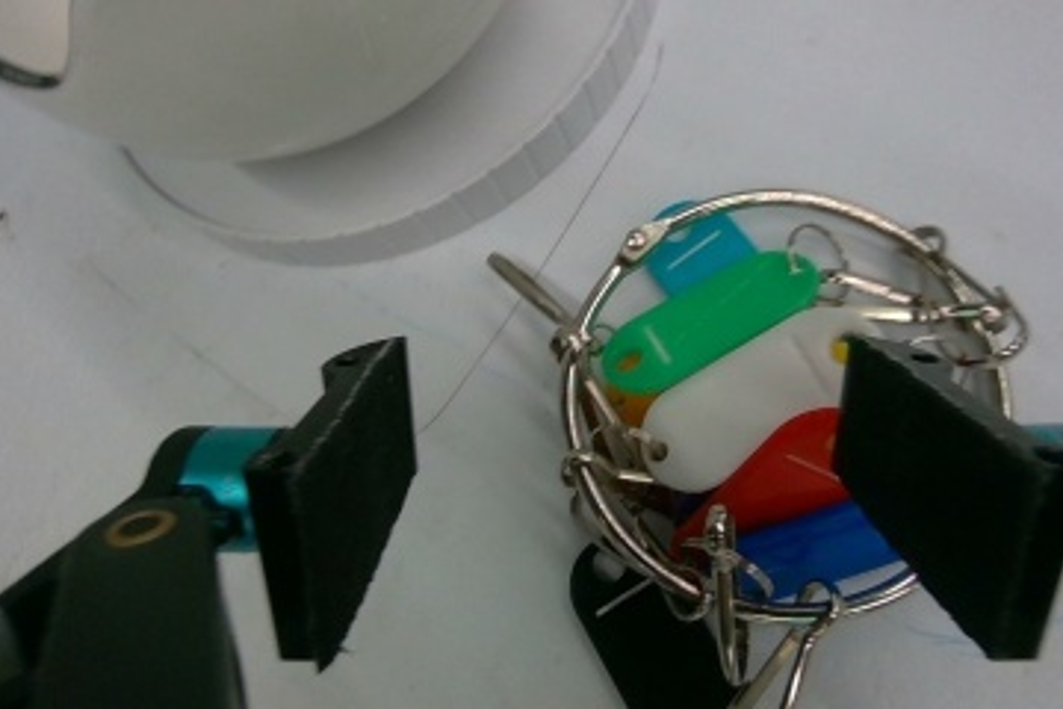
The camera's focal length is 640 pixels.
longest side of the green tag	1.8 in
